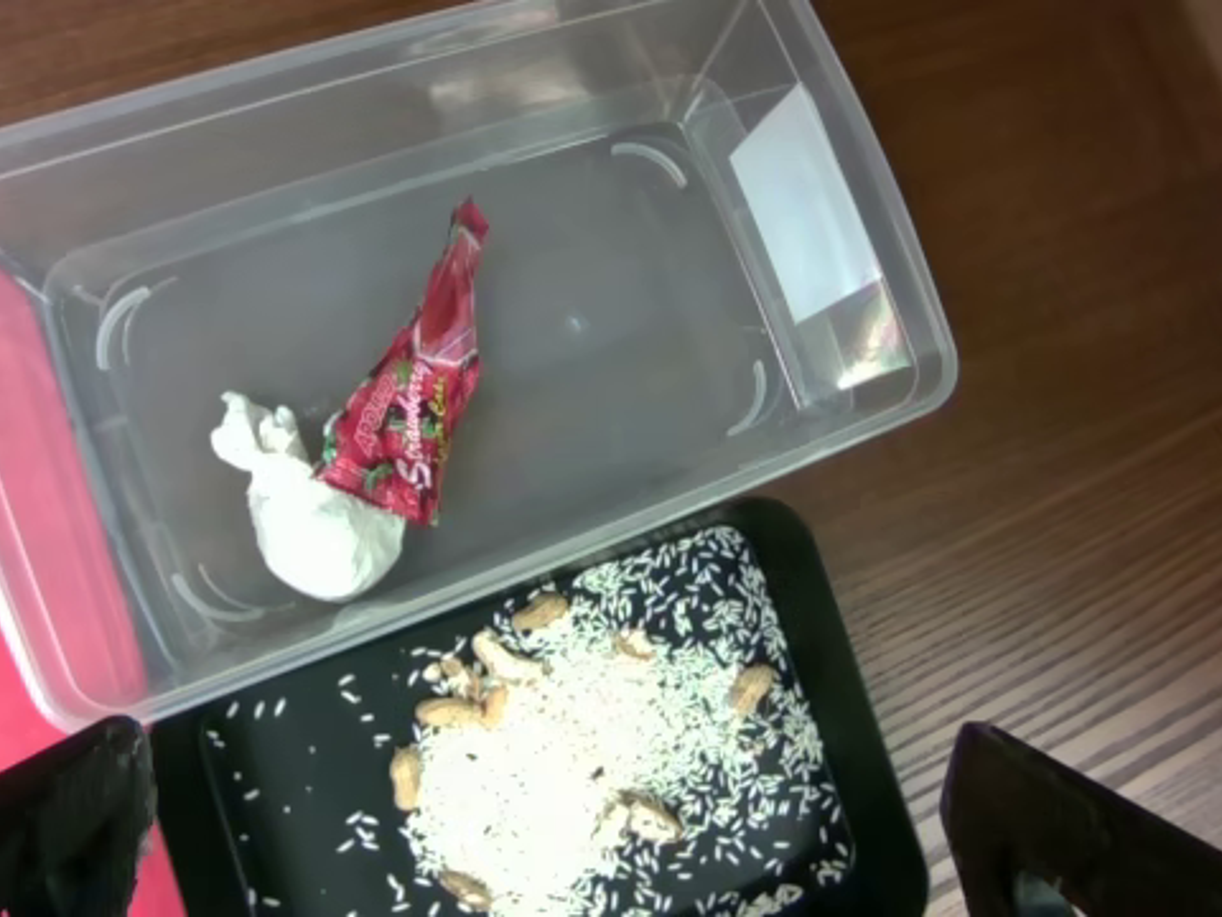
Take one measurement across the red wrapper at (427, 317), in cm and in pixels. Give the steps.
Real span ≈ 13.1 cm
Edges: (371, 503), (463, 201)
Apparent span = √((463 - 371)² + (503 - 201)²) = 316 px
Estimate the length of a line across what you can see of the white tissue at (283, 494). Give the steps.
Real span ≈ 8.5 cm
Edges: (217, 430), (375, 582)
Apparent span = √((375 - 217)² + (582 - 430)²) = 219 px
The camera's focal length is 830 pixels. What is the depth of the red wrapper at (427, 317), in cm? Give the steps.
Distance = focal length · real span / apparent span = 830 · 13.1 / 316 = 34.4 cm
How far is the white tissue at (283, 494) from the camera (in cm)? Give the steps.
Distance = focal length · real span / apparent span = 830 · 8.5 / 219 = 32.2 cm
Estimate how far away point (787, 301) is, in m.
0.360
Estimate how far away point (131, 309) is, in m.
0.343
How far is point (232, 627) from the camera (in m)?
0.329
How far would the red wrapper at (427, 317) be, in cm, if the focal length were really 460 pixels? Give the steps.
Distance = focal length · real span / apparent span = 460 · 13.1 / 316 = 19.1 cm
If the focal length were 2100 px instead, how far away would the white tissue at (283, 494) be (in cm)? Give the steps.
Distance = focal length · real span / apparent span = 2100 · 8.5 / 219 = 81.5 cm
